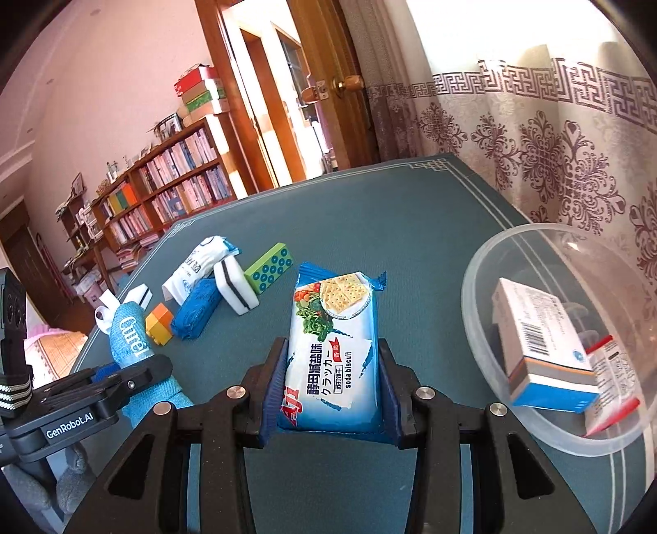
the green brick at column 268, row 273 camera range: 28.8cm
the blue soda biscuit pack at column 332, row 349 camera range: 10.6cm
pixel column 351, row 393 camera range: 9.2cm
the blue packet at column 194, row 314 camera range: 25.3cm
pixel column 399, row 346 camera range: 18.7cm
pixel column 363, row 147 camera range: 75.9cm
